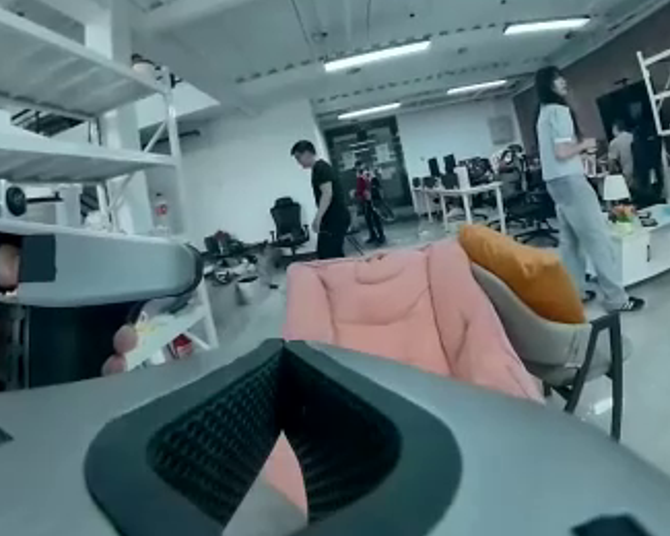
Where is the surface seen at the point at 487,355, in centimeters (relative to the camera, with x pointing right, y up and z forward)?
(40.1, -24.2, 81.8)

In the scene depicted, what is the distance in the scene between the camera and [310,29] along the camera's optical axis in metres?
2.690

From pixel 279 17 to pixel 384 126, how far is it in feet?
9.889

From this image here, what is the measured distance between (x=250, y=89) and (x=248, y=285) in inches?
106.98

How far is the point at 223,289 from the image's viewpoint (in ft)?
11.183

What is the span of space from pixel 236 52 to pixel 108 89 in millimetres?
2280

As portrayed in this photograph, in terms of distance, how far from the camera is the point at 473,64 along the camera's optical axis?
14.548 ft

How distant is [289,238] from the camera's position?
4866 millimetres

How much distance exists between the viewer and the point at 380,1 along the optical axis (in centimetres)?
235.6

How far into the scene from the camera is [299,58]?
3.358 metres

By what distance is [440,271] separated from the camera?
1056 millimetres

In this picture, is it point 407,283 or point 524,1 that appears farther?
point 524,1

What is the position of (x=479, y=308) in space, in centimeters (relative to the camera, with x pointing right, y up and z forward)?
(42.2, -12.9, 91.3)

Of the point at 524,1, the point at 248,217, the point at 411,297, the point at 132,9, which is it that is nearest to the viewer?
the point at 411,297

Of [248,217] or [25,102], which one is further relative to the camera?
[248,217]

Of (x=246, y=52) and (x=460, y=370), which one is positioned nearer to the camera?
(x=460, y=370)

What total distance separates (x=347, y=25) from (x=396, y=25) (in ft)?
2.804

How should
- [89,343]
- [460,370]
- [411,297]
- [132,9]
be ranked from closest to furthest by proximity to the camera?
[89,343] → [460,370] → [411,297] → [132,9]

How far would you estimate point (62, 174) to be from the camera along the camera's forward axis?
1.089 metres

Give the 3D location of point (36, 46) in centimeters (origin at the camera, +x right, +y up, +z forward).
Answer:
(-106.5, 72.5, 59.9)

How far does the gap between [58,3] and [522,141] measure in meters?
6.667

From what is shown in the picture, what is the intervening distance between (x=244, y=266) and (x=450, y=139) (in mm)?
4128

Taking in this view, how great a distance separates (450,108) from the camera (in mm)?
4957
